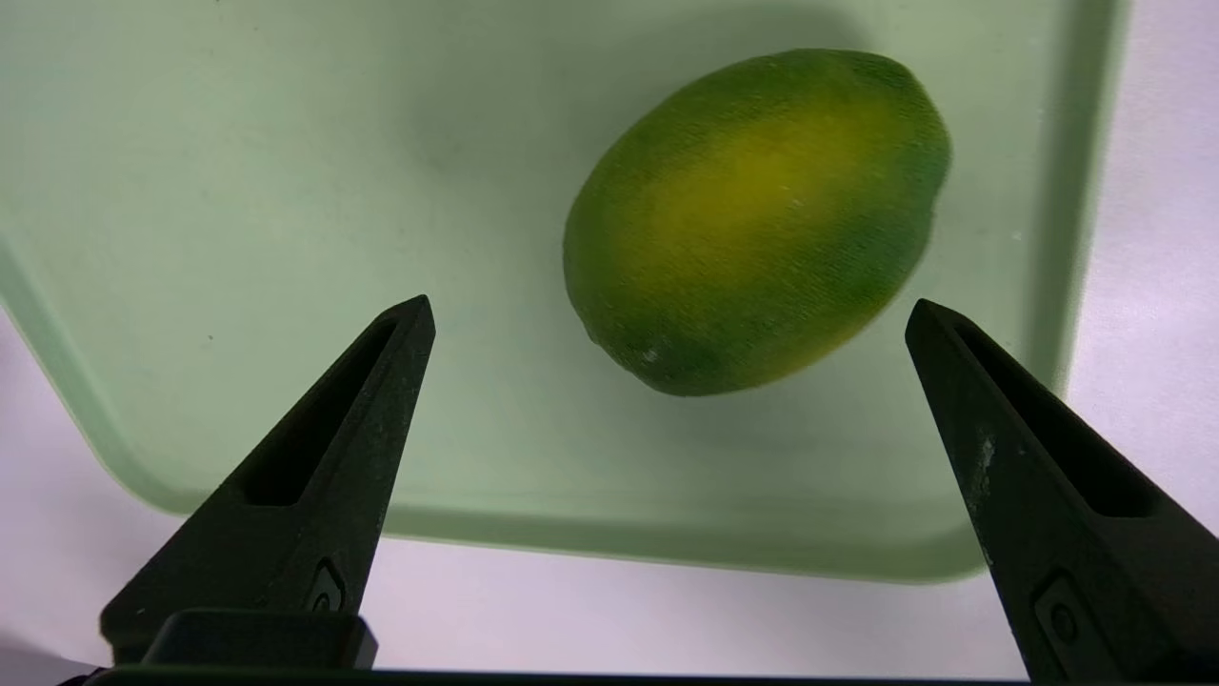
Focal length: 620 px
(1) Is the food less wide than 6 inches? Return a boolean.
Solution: true
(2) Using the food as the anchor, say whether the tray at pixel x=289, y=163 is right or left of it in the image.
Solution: left
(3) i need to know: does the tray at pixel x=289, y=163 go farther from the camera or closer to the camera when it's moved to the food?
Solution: closer
